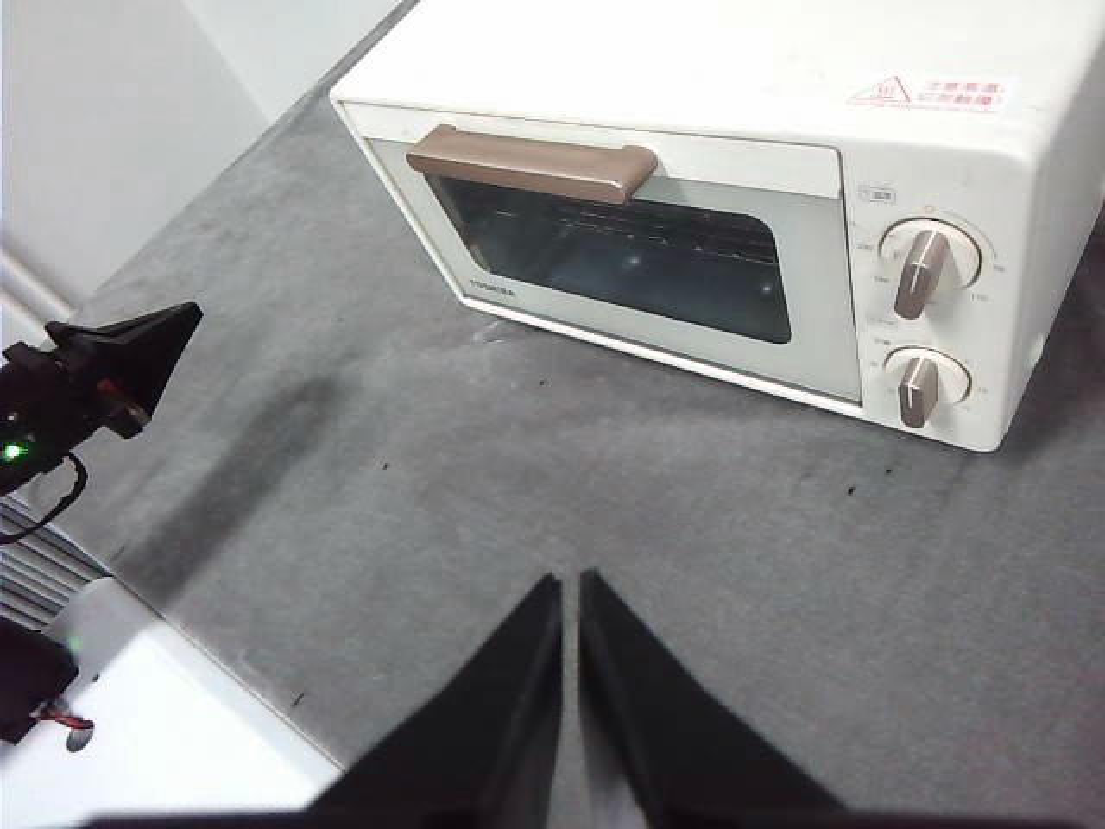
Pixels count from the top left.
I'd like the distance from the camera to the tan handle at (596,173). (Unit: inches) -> The depth of the tan handle at (596,173) is 13.2 in.
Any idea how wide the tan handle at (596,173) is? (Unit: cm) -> The tan handle at (596,173) measures 2.4 cm across.
